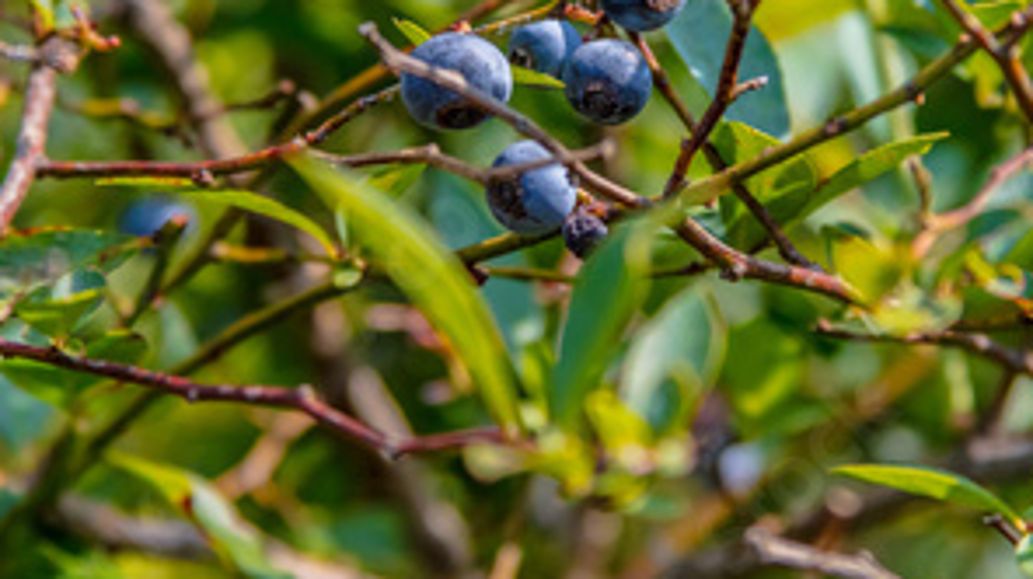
Query: Figure out the length of the green leaf at pixel (424,280). Measure in millimeters.
Result: I'd put the green leaf at pixel (424,280) at 26 mm.
Query: Can you tell me which is farther away, the green leaf at pixel (424,280) or the blue berry cluster at pixel (581,74)?
Result: The blue berry cluster is farther.
Query: Depth estimate for the brown branch at pixel (239,399), please. Measure in millimeters.
Result: Around 250 mm.
